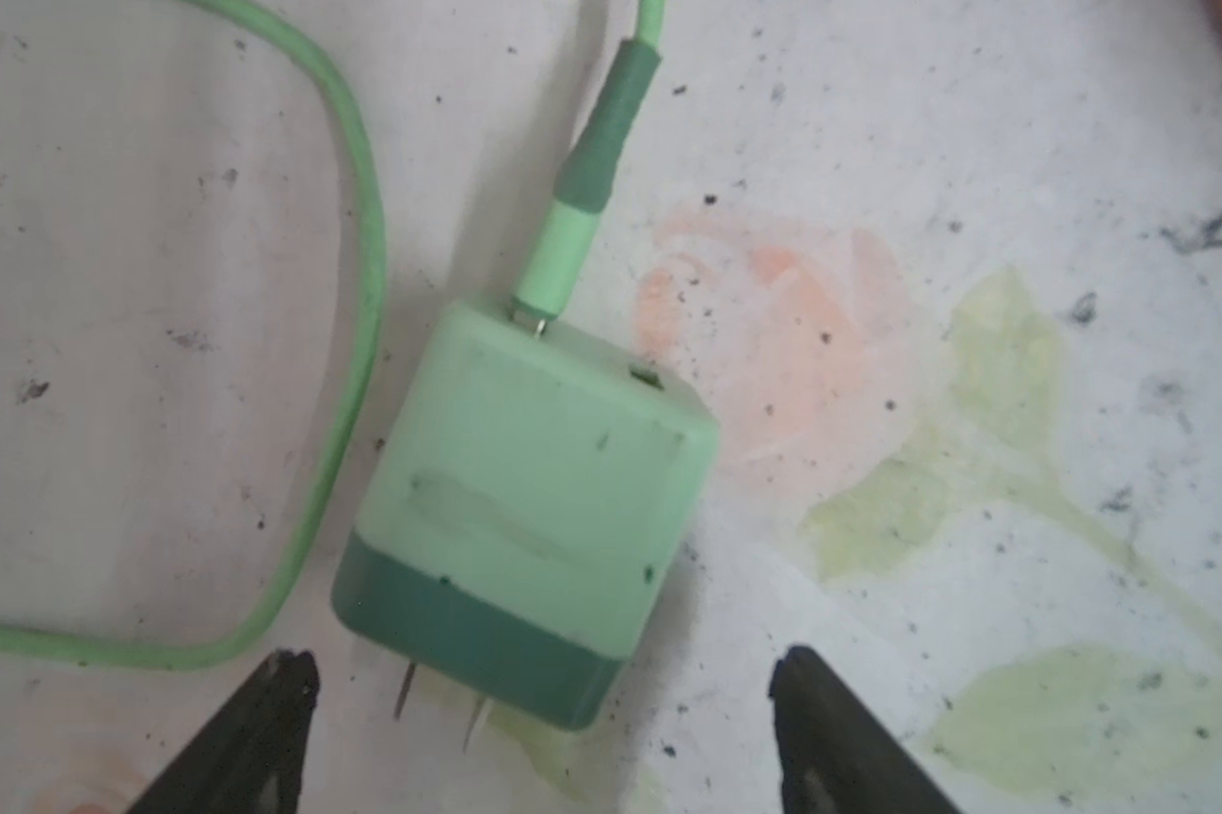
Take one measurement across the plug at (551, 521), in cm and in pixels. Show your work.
Actual span: about 3.9 cm
Edge pixels: (384, 448), (666, 572)
Span in the image = sqrt((666 - 384)^2 + (572 - 448)^2) = 308 px
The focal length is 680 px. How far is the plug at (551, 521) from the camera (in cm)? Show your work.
Distance = focal length * actual span / span in the image = 680 * 3.9 / 308 = 8.6 cm
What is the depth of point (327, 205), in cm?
11.0
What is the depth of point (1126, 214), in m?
0.10
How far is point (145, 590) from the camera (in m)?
0.12
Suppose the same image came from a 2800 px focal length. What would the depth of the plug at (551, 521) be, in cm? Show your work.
Distance = focal length * actual span / span in the image = 2800 * 3.9 / 308 = 35.5 cm
